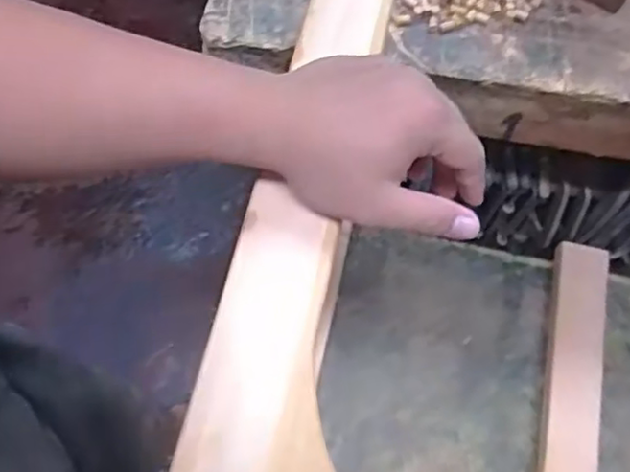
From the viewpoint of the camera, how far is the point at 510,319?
0.835 meters

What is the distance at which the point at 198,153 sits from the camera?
0.365 m

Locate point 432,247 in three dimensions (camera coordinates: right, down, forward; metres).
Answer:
(0.151, 0.013, 0.862)

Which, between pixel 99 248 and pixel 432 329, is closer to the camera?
pixel 432 329

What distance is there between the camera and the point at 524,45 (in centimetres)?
58.4

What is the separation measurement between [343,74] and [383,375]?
0.508 m

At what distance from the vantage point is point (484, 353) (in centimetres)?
81.9

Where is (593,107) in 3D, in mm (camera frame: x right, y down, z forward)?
(245, -114, 581)

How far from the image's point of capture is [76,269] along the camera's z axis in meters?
1.363

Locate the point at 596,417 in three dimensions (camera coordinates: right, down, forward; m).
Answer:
(0.310, 0.198, 0.766)

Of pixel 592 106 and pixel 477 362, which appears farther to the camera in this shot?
pixel 477 362

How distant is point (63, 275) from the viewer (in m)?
1.357

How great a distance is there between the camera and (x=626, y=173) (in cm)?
74.9

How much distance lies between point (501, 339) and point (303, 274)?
0.503 metres

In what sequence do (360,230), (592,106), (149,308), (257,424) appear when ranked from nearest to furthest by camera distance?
(257,424) < (592,106) < (360,230) < (149,308)

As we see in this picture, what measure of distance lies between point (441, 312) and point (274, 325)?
1.617 feet

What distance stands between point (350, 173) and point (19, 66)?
0.596ft

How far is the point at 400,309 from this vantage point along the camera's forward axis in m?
0.840

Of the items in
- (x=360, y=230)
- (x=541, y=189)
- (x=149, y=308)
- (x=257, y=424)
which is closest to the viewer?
(x=257, y=424)

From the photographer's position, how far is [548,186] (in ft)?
2.520

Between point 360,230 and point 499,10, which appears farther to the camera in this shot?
point 360,230

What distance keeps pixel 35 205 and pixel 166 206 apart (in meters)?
0.273

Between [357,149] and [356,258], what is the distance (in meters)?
0.497
